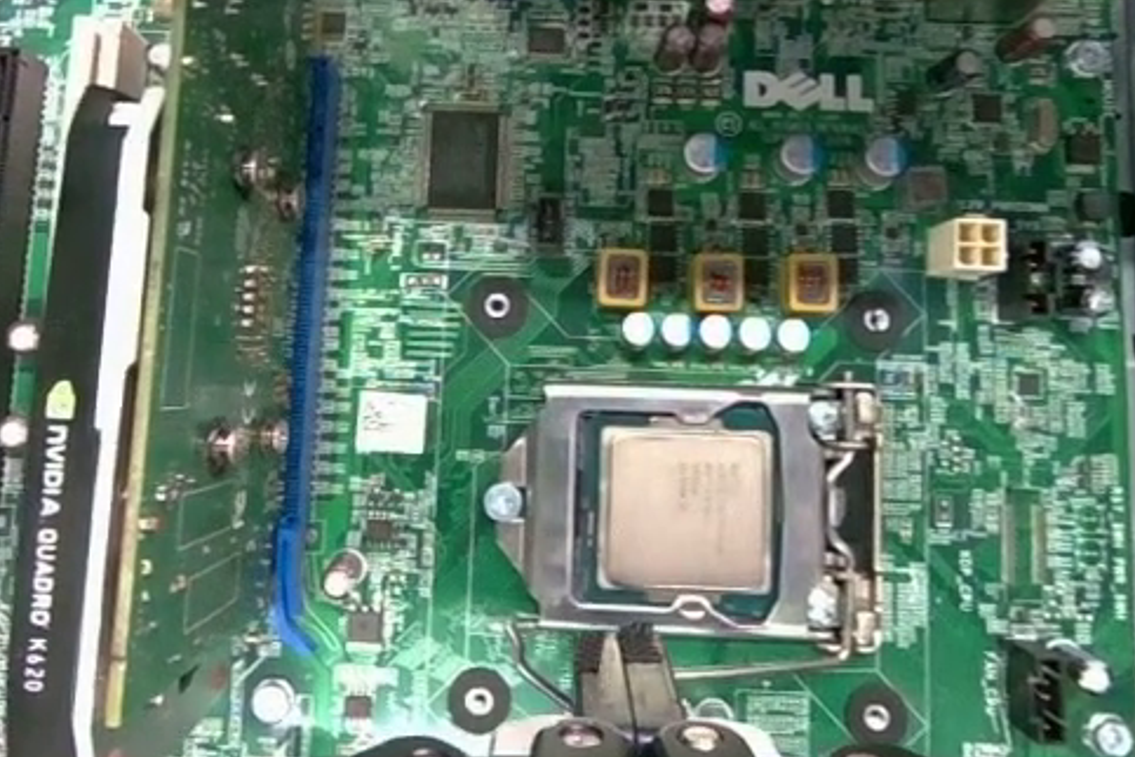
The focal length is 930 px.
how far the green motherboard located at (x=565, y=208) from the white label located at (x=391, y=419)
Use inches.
2.1
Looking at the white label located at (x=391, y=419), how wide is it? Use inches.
0.5
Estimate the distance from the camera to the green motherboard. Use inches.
7.3
